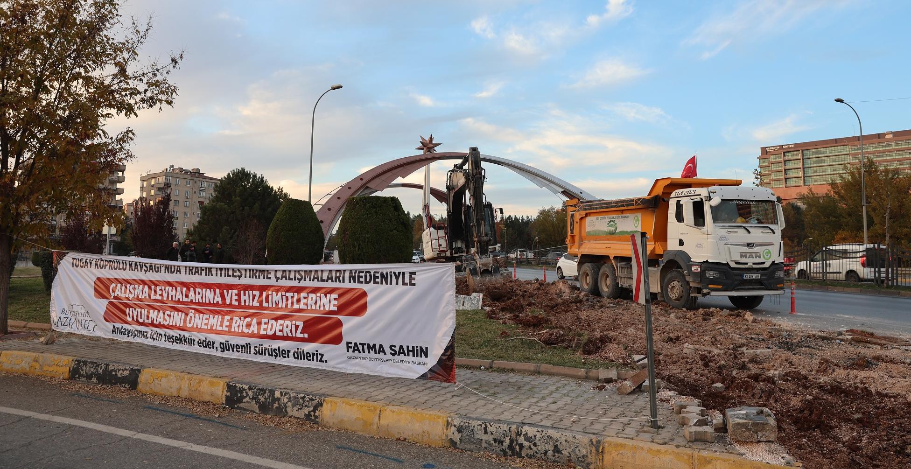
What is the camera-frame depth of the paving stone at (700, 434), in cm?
421.5
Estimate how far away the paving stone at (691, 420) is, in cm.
436.3
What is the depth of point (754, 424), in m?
4.17
